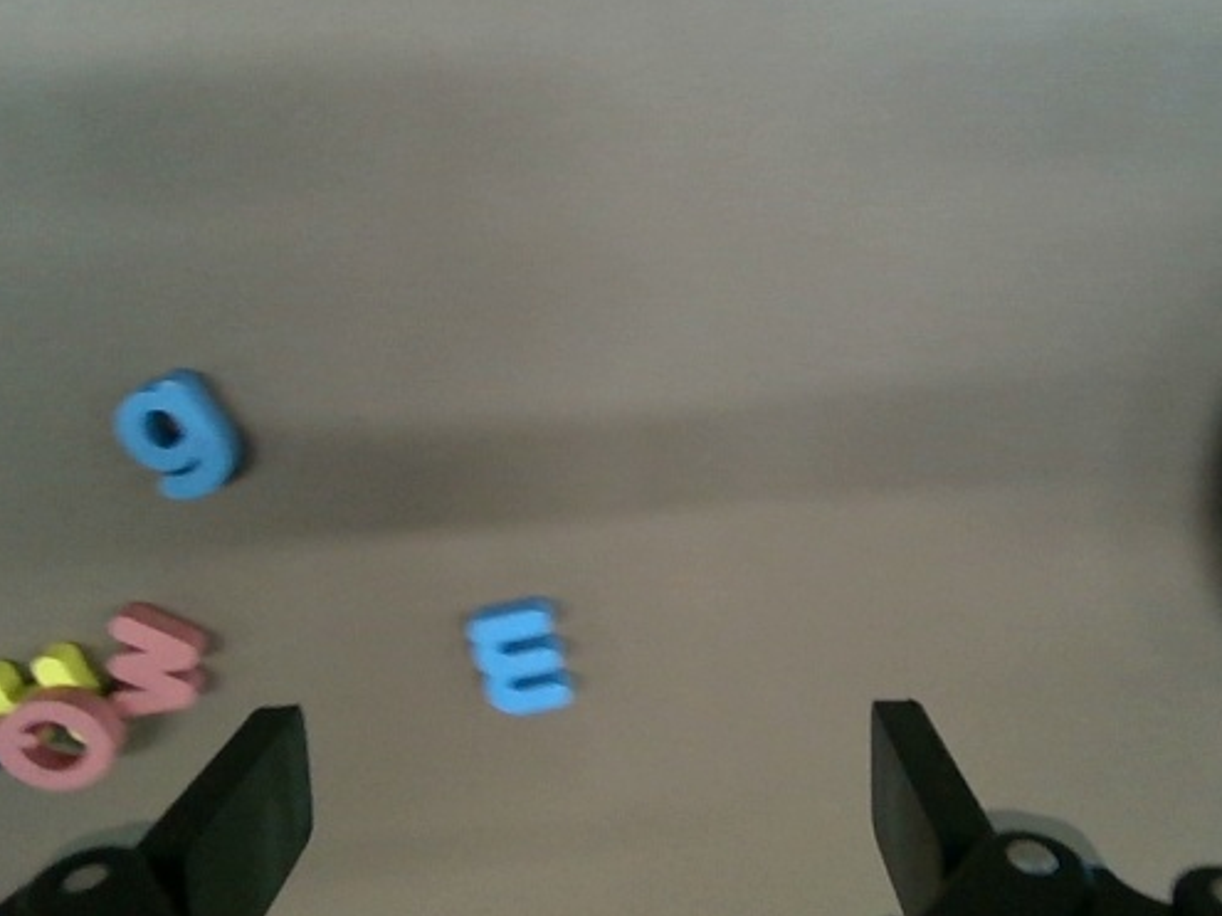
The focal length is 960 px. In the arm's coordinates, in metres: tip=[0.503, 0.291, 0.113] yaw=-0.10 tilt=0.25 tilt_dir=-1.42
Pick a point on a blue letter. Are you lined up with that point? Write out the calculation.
Blue letter: at (519, 655)
Going straight down, the gripper lands at: (586, 439)
Offset right in the picture ~ -0.022 m
Offset up in the picture ~ -0.068 m
Picture right, in the arm's axes = (cos(yaw), sin(yaw)) = (cos(-0.10), sin(-0.10)) = (0.995, -0.100)
Picture up, in the arm's axes = (-sin(yaw), cos(yaw)) = (0.100, 0.995)
Move = offset right * picture right + offset up * picture up = -0.022 * (0.995, -0.100) + (-0.068) * (0.100, 0.995) = (-0.029, -0.065) m
Target = tip + move = (0.503, 0.291) + (-0.029, -0.065) = (0.474, 0.226) m
Length of the move = sqrt((-0.029)**2 + (-0.065)**2) = 0.071 m
Lined up (within 0.02 m)? 0.071 >= 0.02, so no
